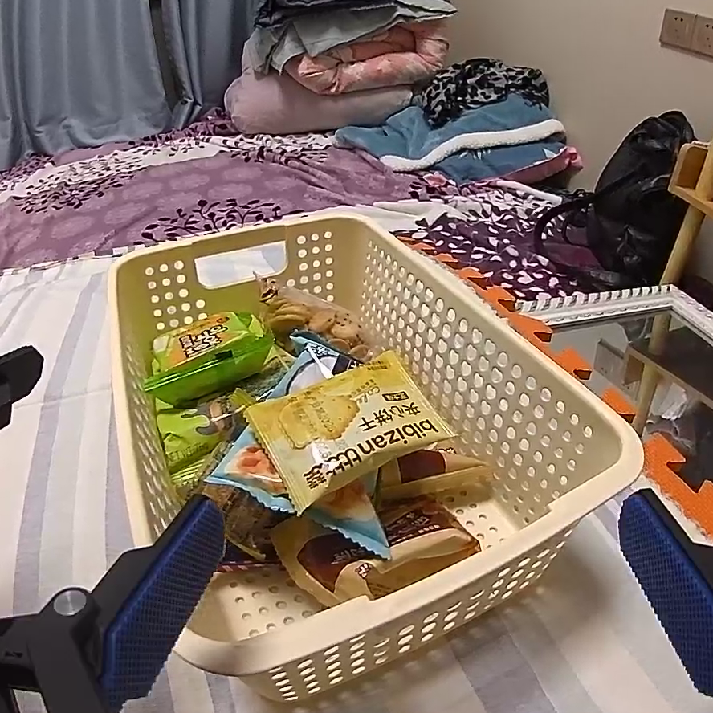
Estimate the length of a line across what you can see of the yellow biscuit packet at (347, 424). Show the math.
Real size ≈ 7.4 cm
Edge pixels: (270, 462), (421, 389)
Size in pixels = √((421 − 270)² + (462 − 389)²) = 168 px
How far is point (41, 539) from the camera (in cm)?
21.4
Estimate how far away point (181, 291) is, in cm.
32.1
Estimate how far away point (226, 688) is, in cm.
17.5
